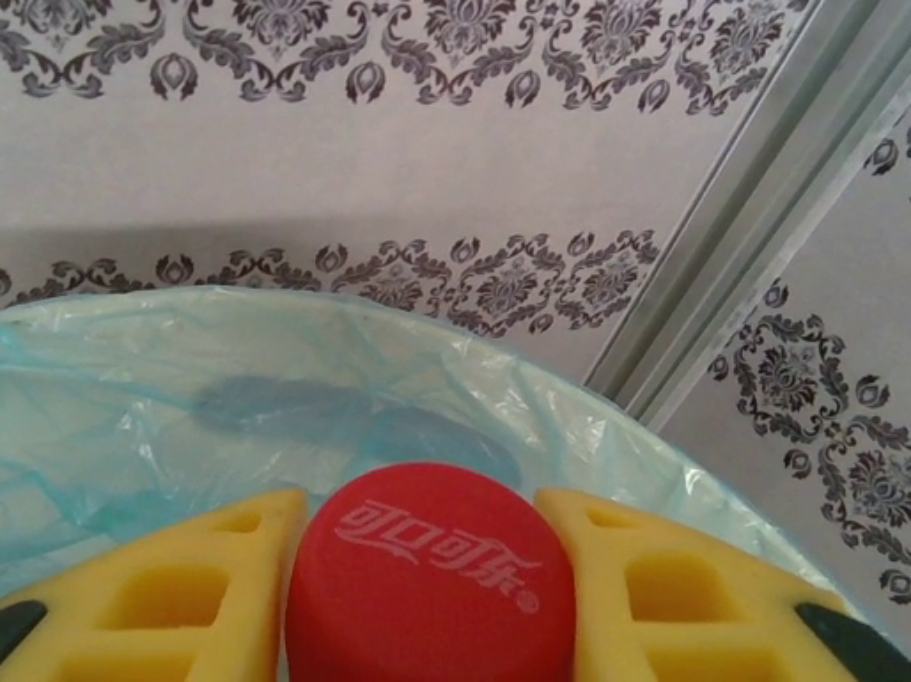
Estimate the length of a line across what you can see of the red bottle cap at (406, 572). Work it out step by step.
Real size ≈ 3.0 cm
Opposite edges: (293, 572), (571, 572)
Size in the image = 571 − 293 = 278 px
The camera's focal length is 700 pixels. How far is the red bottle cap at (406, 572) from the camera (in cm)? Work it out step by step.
Depth = focal length × real size / size in the image = 700 × 3.0 / 278 = 7.6 cm
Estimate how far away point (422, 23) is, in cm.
22.0
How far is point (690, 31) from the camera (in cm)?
25.6
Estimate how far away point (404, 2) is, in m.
0.213
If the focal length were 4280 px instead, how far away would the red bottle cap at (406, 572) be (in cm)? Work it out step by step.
Depth = focal length × real size / size in the image = 4280 × 3.0 / 278 = 46.2 cm
